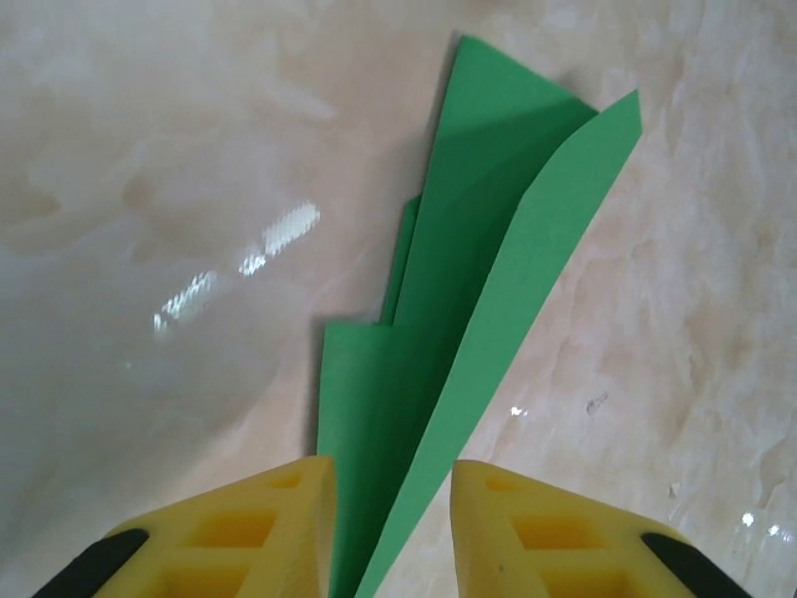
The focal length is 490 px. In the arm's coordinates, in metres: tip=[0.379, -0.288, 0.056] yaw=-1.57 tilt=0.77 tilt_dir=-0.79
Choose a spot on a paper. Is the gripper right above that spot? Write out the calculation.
Paper: pixel (407, 386)
Where the gripper would land: (312, 444)
Gap right in the picture ≈ 0.028 m
Gap up in the picture ≈ 0.013 m
Picture right, in the arm's axes = (cos(yaw), sin(yaw)) = (cos(-1.57), sin(-1.57)) = (0.001, -1.000)
Picture up, in the arm's axes = (-sin(yaw), cos(yaw)) = (1.000, 0.001)
Move = gap right × picture right + gap up × picture up = 0.028 × (0.001, -1.000) + 0.013 × (1.000, 0.001) = (0.013, -0.028) m
Target = tip + move = (0.379, -0.288) + (0.013, -0.028) = (0.392, -0.316) m
Distance to move = √(0.013² + (-0.028)²) = 0.031 m
Lined up (within 0.02 m)? 0.031 ≥ 0.02, so no
